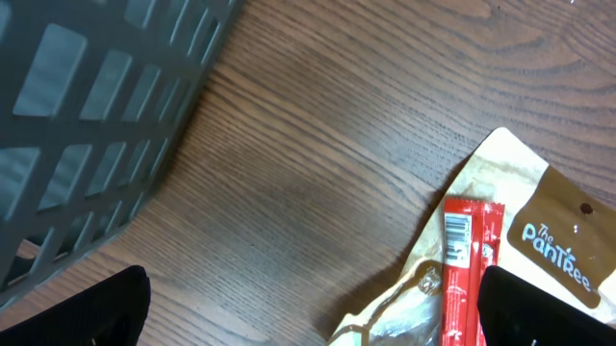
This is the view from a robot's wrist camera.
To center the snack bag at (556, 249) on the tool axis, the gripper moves 15.8cm right and 5.7cm down.
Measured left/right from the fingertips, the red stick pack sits 10.3cm right.
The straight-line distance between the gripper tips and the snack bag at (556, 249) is 18.8cm.
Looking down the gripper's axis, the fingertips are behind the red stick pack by 9.1cm.
